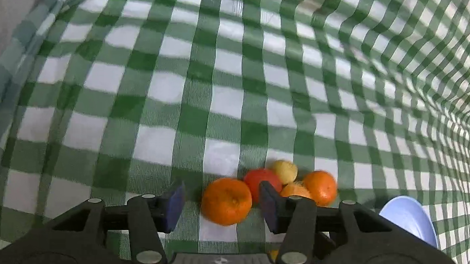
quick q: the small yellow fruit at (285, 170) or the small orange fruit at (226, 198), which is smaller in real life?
The small yellow fruit.
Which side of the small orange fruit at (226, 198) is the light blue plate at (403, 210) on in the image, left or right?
Right.
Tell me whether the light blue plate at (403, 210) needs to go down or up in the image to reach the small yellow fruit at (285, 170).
Up.
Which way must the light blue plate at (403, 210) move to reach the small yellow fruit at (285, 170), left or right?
Left.
